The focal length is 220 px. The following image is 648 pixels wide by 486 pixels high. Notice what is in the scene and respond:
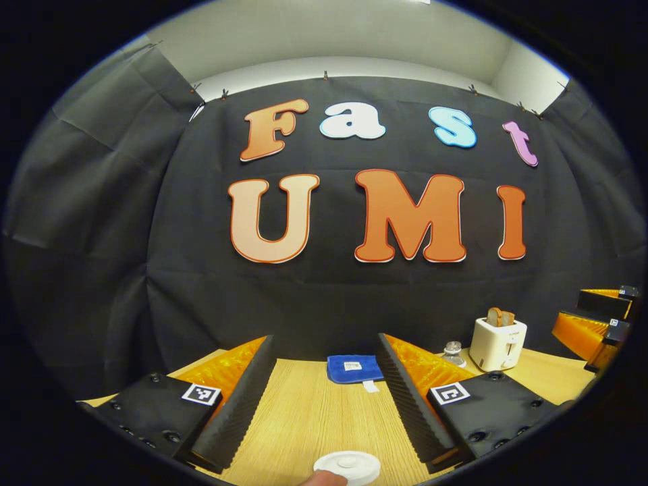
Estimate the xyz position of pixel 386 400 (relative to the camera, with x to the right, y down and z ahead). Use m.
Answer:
(0.152, 0.433, 0.374)

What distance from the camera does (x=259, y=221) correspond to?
671 mm

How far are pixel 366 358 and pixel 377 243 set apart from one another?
0.416 m

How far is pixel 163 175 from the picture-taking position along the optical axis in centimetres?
62.6

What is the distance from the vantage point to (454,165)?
0.623 metres

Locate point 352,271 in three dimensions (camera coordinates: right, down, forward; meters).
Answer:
(0.085, 0.096, 0.630)

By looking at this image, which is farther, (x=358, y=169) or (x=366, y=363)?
(x=358, y=169)

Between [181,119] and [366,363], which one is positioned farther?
[181,119]

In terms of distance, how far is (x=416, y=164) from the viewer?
2.080 ft

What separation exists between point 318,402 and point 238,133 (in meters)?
1.030

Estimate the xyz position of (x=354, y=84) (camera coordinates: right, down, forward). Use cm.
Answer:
(13.1, -79.4, 70.1)

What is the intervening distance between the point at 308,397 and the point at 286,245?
0.502 m

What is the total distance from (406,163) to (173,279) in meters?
0.906

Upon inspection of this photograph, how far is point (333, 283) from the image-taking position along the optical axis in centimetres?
63.4

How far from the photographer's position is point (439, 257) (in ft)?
1.889

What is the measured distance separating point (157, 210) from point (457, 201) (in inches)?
40.80

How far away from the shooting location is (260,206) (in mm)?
674

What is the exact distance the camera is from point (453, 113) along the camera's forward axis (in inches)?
25.29

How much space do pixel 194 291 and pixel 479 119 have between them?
1.406 metres

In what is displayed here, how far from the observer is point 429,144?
64.1cm

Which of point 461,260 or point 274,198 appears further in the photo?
point 274,198
